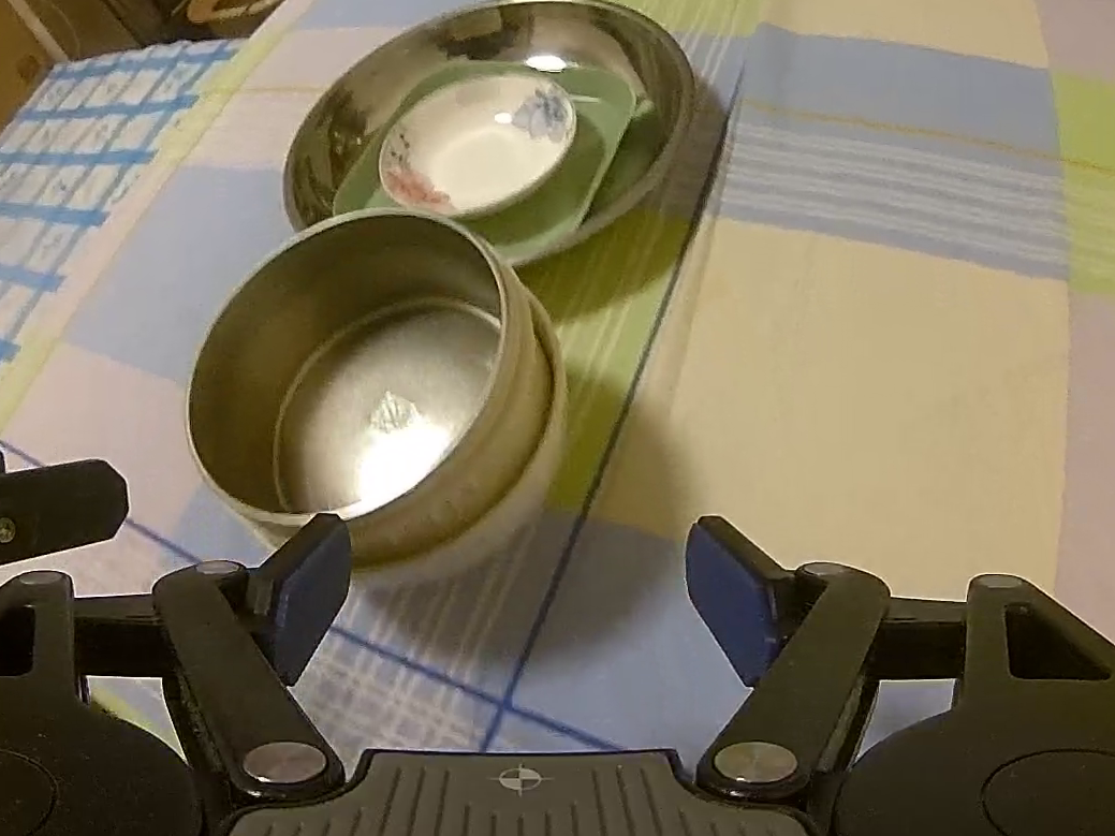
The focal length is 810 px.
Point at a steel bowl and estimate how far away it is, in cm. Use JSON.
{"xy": [373, 378], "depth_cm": 29.2}
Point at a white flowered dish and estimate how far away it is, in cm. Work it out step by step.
Pixel: (481, 141)
Edge pixels: (380, 182), (575, 109)
Span in the image = sqrt((575 - 380)^2 + (182 - 109)^2) = 208 px
Actual span ≈ 10.6 cm
Distance = focal length * actual span / span in the image = 810 * 10.6 / 208 = 41.3 cm
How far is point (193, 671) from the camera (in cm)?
7.1
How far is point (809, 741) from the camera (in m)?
0.061
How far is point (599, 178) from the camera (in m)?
0.371
